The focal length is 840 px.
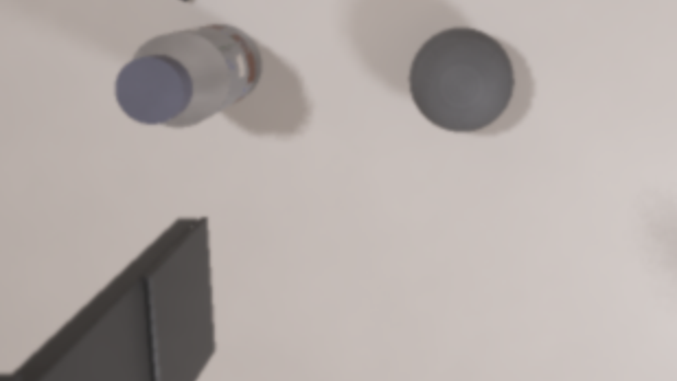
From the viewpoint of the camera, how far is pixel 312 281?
516 mm

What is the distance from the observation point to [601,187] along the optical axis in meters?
0.476

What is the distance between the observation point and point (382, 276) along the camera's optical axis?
0.509 meters

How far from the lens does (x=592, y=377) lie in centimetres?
50.6

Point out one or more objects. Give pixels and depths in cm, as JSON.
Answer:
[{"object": "ball", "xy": [461, 79], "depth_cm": 41.6}, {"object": "bottle", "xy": [189, 75], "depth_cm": 39.2}]

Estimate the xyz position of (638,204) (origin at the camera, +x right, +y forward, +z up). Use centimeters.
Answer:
(17.6, 47.5, -0.9)

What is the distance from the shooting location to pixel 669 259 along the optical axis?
480 mm

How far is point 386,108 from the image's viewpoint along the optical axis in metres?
0.483

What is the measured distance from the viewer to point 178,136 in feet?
1.657

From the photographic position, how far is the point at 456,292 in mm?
505
